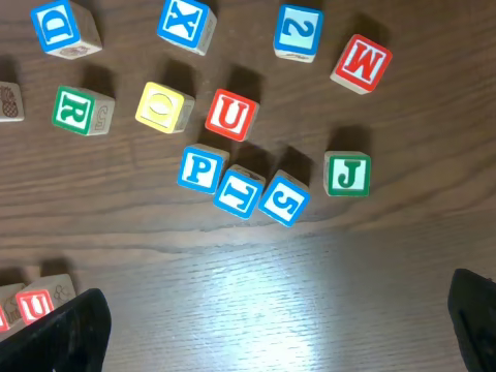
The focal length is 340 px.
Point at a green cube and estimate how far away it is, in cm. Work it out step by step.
Pixel: (347, 164)
Endpoints: (325, 173), (370, 175)
Size in the image = √((370 - 325)² + (175 - 173)²) = 45 px
Physical size ≈ 3.3 cm
Depth = focal length · physical size / size in the image = 340 · 3.3 / 45 = 24.9 cm
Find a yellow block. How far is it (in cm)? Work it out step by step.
Pixel: (161, 102)
Endpoints: (157, 130), (170, 89)
Size in the image = √((170 - 157)² + (130 - 89)²) = 43 px
Physical size ≈ 3.1 cm
Depth = focal length · physical size / size in the image = 340 · 3.1 / 43 = 24.5 cm
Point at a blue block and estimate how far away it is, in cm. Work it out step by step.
Pixel: (285, 199)
Endpoints: (273, 218), (297, 181)
Size in the image = √((297 - 273)² + (218 - 181)²) = 44 px
Physical size ≈ 3.3 cm
Depth = focal length · physical size / size in the image = 340 · 3.3 / 44 = 25.5 cm
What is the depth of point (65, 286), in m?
0.302
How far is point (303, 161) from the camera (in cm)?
27.4
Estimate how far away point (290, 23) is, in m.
0.226
